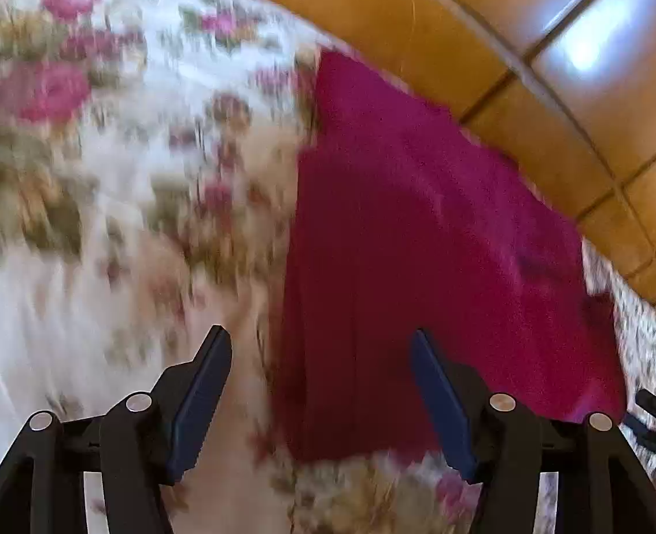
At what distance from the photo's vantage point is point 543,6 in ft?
1.14

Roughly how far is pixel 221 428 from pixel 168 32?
284 mm

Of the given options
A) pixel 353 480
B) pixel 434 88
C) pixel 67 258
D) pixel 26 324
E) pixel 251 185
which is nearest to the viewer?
pixel 26 324

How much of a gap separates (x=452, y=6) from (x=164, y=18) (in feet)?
1.28

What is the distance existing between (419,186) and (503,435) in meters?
0.22

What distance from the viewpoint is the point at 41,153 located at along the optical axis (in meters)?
0.13

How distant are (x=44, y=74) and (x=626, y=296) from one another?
44.75 inches

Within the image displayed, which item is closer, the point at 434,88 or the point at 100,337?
the point at 100,337

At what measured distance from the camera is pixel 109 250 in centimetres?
13.1

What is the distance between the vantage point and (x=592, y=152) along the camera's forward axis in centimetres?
52.9

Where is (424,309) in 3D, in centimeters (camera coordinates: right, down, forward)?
(5.5, 2.5, 20.0)

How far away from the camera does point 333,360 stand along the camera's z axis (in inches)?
6.22

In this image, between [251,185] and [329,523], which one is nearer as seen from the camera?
[329,523]

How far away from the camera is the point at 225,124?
210mm

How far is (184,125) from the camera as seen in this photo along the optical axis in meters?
0.19

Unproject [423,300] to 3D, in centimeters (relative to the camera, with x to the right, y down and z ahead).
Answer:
(5.6, 2.0, 20.3)

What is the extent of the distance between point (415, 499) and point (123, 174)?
0.22 m

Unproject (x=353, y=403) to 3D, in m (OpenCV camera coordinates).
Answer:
(0.011, 0.062, 0.152)

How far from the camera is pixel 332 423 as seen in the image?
0.14 metres

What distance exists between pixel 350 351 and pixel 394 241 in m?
0.08

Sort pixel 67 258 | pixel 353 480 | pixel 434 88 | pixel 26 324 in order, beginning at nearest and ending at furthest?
pixel 26 324, pixel 67 258, pixel 353 480, pixel 434 88

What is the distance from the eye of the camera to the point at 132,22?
20.4 cm
